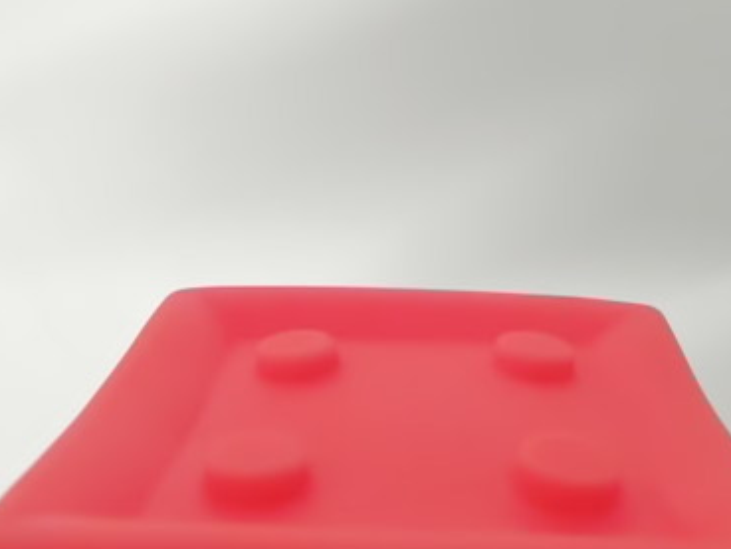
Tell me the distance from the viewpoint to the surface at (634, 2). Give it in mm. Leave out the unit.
208

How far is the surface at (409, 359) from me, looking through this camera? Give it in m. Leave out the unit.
0.096

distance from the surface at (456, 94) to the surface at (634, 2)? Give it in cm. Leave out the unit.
4.1

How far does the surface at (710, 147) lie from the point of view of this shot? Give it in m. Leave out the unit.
0.215

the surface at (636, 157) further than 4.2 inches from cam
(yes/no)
yes

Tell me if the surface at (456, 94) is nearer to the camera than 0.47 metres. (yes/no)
yes

